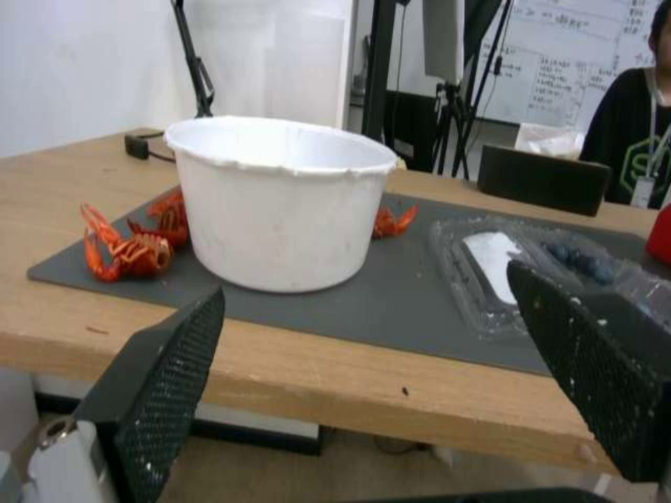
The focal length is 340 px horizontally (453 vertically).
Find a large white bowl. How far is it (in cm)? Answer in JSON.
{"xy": [283, 194], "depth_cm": 26.2}
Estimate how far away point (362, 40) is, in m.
2.546
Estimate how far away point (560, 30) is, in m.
2.287
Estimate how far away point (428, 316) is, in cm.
30.6
